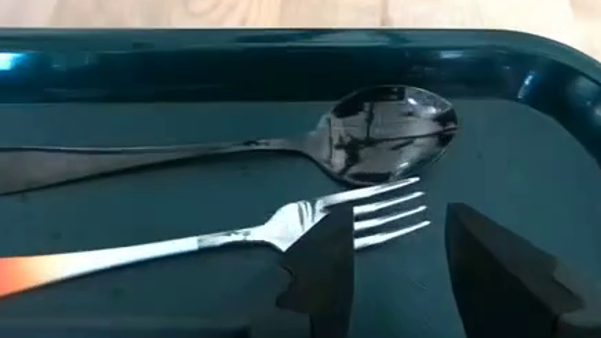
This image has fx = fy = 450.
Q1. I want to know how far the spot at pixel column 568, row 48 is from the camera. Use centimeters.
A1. 17 cm

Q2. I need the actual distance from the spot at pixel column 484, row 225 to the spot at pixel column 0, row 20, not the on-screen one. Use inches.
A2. 8 in

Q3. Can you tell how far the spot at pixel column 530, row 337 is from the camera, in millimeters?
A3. 62 mm

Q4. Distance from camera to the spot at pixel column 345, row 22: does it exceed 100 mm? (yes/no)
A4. yes

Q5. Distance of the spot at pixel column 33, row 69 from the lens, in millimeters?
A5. 170 mm

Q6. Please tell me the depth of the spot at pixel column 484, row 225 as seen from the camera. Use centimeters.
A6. 9 cm

